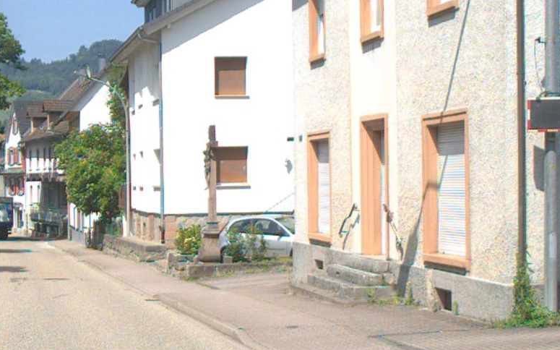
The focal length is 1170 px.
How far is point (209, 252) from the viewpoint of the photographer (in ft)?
104

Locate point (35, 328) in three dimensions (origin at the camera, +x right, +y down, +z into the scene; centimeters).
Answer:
(-364, 219, 1710)

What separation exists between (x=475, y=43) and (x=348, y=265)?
589 centimetres

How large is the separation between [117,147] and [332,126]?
33610mm

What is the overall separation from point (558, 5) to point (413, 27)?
362cm

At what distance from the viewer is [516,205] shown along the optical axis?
16.1m

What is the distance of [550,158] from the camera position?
52.1 feet

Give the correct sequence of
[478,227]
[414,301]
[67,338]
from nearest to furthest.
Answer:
[67,338] < [478,227] < [414,301]

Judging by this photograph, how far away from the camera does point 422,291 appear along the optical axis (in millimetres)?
19180

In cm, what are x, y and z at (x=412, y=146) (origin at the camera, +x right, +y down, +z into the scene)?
(217, -44, 1967)

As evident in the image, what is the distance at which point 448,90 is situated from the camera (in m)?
18.1

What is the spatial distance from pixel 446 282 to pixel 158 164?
2572 centimetres

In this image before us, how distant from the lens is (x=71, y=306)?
21799mm

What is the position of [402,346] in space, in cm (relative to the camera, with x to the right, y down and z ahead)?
(145, 193, 1405)

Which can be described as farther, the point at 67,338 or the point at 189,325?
the point at 189,325

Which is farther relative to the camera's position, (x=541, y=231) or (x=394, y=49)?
(x=394, y=49)

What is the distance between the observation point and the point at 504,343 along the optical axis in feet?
45.0

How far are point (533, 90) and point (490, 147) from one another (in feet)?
3.22

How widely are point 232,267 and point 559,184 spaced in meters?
16.1

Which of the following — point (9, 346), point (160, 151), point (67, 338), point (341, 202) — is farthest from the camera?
point (160, 151)

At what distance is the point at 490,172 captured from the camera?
1660 centimetres

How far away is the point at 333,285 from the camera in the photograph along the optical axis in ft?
69.6

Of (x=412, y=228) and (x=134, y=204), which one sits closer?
(x=412, y=228)
